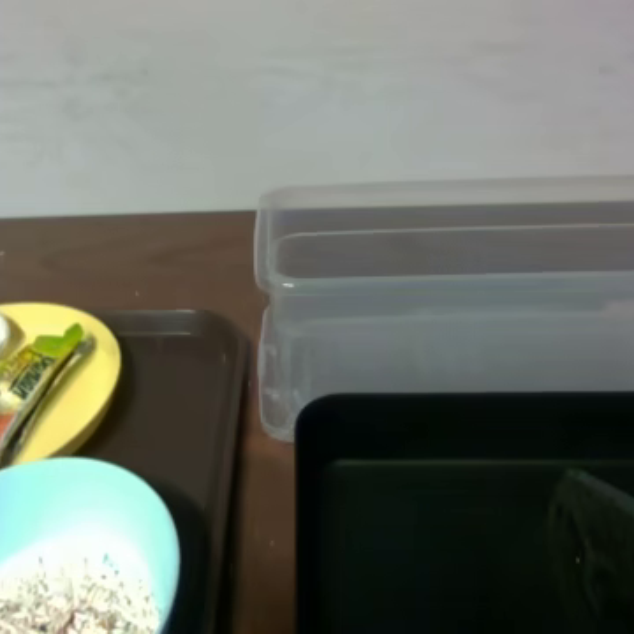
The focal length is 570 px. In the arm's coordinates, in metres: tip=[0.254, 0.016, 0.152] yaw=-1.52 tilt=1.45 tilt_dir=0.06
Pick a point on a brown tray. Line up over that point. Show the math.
Brown tray: at (164, 434)
Going straight down, the gripper lands: below the image
Gap right in the image ≈ -0.067 m
Gap up in the image ≈ 0.187 m
Image right, in the arm's axes = (cos(yaw), sin(yaw)) = (cos(-1.52), sin(-1.52)) = (0.051, -0.999)
Image up, in the arm's axes = (-sin(yaw), cos(yaw)) = (0.999, 0.051)
Move = gap right · image right + gap up · image up = -0.067 · (0.051, -0.999) + 0.187 · (0.999, 0.051) = (0.183, 0.076) m
New position = tip + move = (0.254, 0.016) + (0.183, 0.076) = (0.437, 0.092) m
Length of the move = √(0.183² + 0.076²) = 0.198 m
Lined up to begin with (within 0.02 m)? 0.198 ≥ 0.02, so no
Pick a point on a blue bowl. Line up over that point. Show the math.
Blue bowl: at (74, 501)
Going straight down, the gripper lands: below the image
Gap right in the image ≈ -0.092 m
Gap up in the image ≈ 0.113 m
Image right, in the arm's axes = (cos(yaw), sin(yaw)) = (cos(-1.52), sin(-1.52)) = (0.051, -0.999)
Image up, in the arm's axes = (-sin(yaw), cos(yaw)) = (0.999, 0.051)
Move = gap right · image right + gap up · image up = -0.092 · (0.051, -0.999) + 0.113 · (0.999, 0.051) = (0.108, 0.098) m
New position = tip + move = (0.254, 0.016) + (0.108, 0.098) = (0.362, 0.114) m
Length of the move = √(0.108² + 0.098²) = 0.146 m
Lined up to begin with (within 0.02 m)? 0.146 ≥ 0.02, so no
